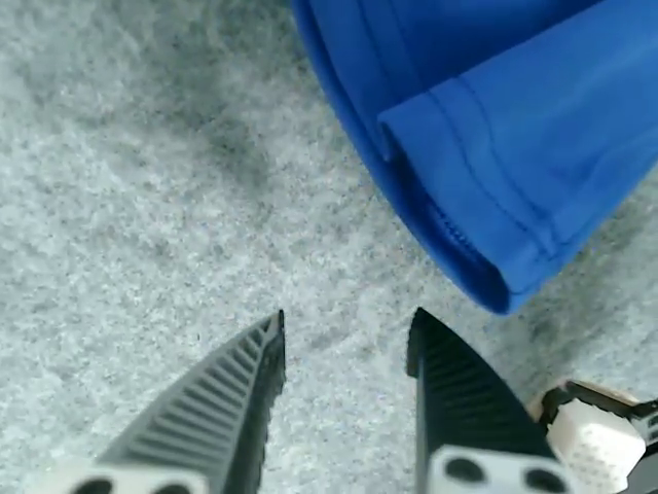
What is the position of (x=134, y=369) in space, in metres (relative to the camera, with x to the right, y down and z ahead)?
(-0.064, 0.044, 0.164)

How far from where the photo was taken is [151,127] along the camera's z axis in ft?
0.380

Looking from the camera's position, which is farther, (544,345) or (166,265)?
(544,345)

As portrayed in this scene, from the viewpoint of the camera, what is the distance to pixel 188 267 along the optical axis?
0.143m

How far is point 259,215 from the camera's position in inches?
5.43

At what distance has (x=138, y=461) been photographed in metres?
0.076

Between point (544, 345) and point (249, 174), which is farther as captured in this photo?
point (544, 345)

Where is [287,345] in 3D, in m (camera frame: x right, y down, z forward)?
(-0.012, 0.038, 0.173)

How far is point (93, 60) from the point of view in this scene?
0.104 meters

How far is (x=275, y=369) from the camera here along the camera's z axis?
112 millimetres

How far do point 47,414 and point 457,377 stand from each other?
0.147 m

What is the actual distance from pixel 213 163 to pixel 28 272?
0.062 m

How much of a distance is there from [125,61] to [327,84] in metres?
0.047

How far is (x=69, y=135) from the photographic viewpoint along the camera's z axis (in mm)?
113

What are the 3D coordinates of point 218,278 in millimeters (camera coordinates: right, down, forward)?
(-32, 11, 148)

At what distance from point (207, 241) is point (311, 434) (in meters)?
0.111

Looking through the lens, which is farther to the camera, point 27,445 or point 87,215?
point 27,445

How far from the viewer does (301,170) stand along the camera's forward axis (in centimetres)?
13.2

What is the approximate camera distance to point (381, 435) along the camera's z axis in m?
0.213

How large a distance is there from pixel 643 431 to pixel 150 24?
0.874 ft

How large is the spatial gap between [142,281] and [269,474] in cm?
12.5
